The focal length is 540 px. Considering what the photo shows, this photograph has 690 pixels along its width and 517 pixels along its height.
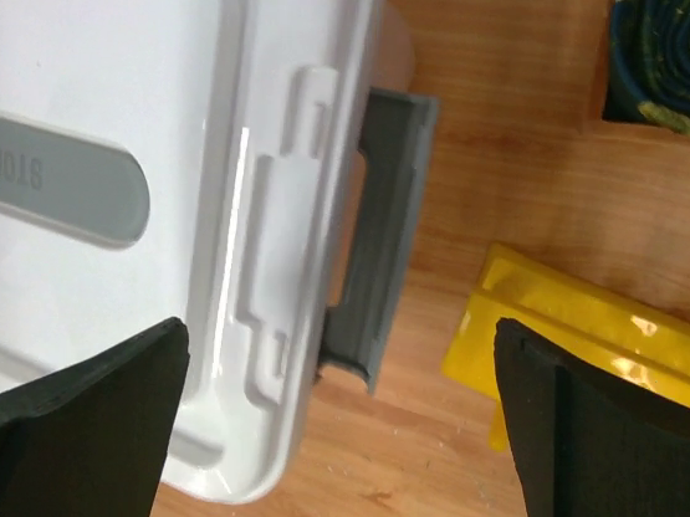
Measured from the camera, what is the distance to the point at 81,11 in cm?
16.6

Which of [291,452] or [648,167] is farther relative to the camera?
[648,167]

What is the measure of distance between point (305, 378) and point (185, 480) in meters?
0.061

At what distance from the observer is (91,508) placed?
9.6 centimetres

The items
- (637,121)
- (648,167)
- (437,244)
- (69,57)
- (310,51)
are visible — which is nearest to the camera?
(310,51)

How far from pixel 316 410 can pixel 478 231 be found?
16.2 cm

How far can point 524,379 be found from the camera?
120 mm

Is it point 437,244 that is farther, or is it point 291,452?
point 437,244

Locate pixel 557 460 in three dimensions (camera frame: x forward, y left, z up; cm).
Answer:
(9.9, -4.0, -3.8)

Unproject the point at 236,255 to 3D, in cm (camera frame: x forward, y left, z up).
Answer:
(16.6, 3.3, 0.1)

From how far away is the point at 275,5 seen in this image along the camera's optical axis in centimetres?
14.6

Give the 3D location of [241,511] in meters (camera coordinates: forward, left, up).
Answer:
(0.402, 0.077, -0.190)

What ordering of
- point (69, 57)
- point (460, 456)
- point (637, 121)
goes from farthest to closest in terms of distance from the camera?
point (460, 456), point (637, 121), point (69, 57)

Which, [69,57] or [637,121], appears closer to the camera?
[69,57]

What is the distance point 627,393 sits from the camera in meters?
0.090

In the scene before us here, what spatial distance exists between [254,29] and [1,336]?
0.156 metres

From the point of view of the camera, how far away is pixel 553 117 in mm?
266

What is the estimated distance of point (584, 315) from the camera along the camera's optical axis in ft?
0.878

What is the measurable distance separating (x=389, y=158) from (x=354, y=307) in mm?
55

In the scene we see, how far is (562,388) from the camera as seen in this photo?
9.6 centimetres

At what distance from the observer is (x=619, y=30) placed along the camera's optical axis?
193 millimetres

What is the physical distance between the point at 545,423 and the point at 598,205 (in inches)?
7.62

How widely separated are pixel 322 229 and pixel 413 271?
0.512ft
